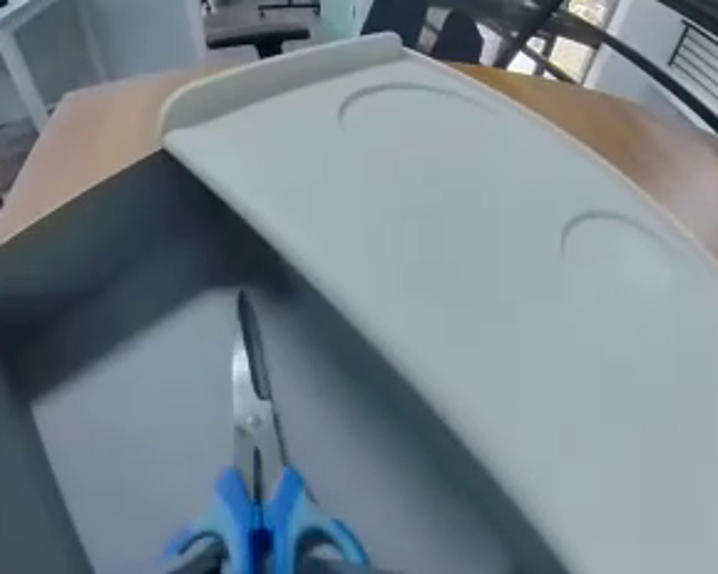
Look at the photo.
How far is the grey container @ (23, 393) from me, looking through this camera, in inches? Use a full sentence.
=> Along the camera's viewing axis, the grey container @ (23, 393) is 5.1 inches out.
How far is the spot at pixel (359, 528) from me, looking through this camera, in inches? Use a full sentence.
=> Along the camera's viewing axis, the spot at pixel (359, 528) is 4.9 inches out.
How far is the spot at pixel (296, 63) from me, looking through this camera, in inches? Use a full sentence.
=> Along the camera's viewing axis, the spot at pixel (296, 63) is 6.7 inches out.
How far is the spot at pixel (316, 237) from me, looking through this camera, in inches? Use a full sentence.
=> Along the camera's viewing axis, the spot at pixel (316, 237) is 4.8 inches out.
